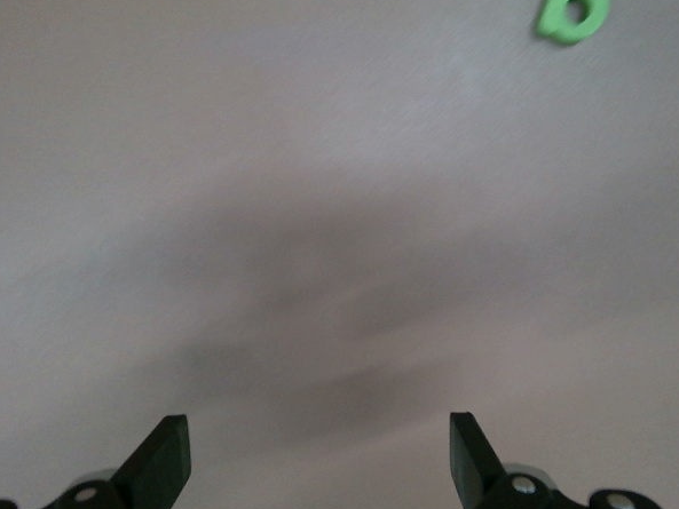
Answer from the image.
farther of the spot at pixel (81, 506) and the spot at pixel (625, 203): spot at pixel (625, 203)
farther of the spot at pixel (12, 479) and the spot at pixel (462, 39): spot at pixel (12, 479)
the spot at pixel (66, 336) camera depth (cm): 23.8
depth reading for the spot at pixel (28, 437) (cm): 25.3
the spot at pixel (423, 451) depth (cm): 23.8
the spot at pixel (423, 451) to the spot at pixel (66, 336) dist (cm): 20.2
